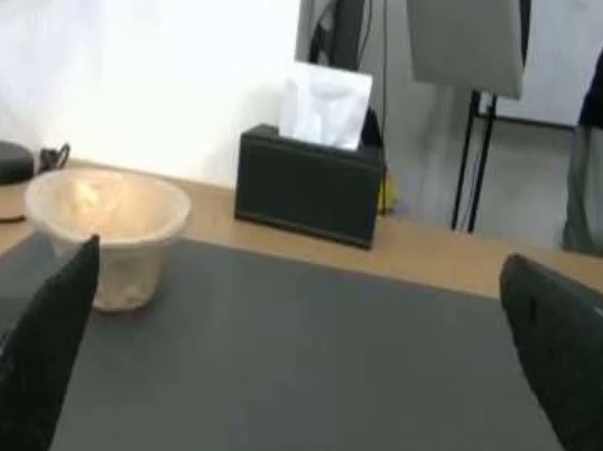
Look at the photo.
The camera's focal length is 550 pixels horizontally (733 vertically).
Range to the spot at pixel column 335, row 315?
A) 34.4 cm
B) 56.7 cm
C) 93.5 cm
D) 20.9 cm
B) 56.7 cm
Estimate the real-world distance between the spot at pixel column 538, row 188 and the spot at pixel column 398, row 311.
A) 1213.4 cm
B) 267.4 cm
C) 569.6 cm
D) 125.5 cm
B) 267.4 cm
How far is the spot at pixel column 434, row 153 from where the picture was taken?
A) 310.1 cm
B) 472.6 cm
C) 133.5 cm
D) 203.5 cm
A) 310.1 cm
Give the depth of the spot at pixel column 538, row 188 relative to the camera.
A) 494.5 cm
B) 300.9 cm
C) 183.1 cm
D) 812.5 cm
B) 300.9 cm
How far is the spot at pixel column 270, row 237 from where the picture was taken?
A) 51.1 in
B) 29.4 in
B) 29.4 in
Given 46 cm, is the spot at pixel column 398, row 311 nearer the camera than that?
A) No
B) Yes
A) No
